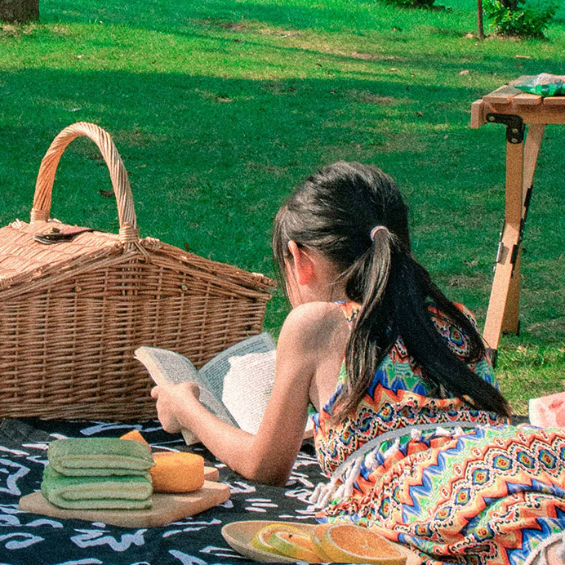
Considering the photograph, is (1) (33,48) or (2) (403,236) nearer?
(2) (403,236)

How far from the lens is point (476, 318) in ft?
20.0

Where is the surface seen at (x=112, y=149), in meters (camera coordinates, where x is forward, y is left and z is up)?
(4.45, 0.56, 0.44)

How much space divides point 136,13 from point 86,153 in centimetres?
567

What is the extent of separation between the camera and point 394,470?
3476 mm

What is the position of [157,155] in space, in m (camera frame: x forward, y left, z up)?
(8.98, 0.83, 0.85)

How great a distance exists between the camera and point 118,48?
492 inches

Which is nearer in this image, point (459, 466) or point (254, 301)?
point (459, 466)

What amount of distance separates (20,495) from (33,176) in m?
4.67

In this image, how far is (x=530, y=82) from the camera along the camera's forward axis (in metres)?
5.66

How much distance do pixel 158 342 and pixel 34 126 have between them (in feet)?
16.4

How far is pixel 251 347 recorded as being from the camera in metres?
4.77

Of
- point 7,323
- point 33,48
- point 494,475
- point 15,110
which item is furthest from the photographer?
point 33,48

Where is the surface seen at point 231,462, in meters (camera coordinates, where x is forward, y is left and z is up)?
(4.01, 0.15, -0.54)

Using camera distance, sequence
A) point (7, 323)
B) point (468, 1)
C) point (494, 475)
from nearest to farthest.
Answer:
point (494, 475)
point (7, 323)
point (468, 1)

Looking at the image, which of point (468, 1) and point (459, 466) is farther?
point (468, 1)

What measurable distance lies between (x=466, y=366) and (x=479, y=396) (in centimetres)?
10

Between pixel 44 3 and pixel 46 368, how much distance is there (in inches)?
409

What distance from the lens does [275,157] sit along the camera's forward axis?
9.09 meters

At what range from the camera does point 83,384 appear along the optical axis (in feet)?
15.3

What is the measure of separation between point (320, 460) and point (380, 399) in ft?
1.20

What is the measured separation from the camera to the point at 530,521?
3.22 metres

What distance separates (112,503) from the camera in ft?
11.9
